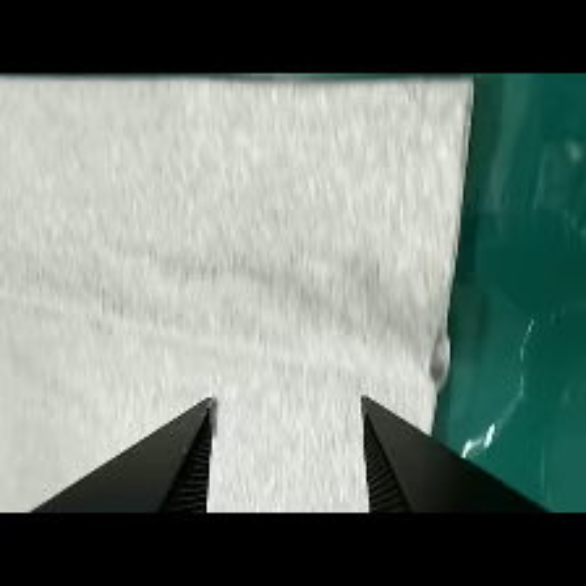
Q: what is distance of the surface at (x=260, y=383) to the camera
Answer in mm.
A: Its depth is about 275 millimetres.
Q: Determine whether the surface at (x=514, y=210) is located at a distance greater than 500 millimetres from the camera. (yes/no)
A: no
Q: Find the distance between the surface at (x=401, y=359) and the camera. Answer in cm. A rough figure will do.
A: Looks like 25 centimetres.
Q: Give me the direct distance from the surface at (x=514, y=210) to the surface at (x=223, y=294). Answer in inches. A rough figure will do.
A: Around 5 inches.
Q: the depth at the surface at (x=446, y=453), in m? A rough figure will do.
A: 0.13 metres.
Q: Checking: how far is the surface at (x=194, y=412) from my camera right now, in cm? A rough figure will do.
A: Roughly 15 centimetres from the viewpoint.
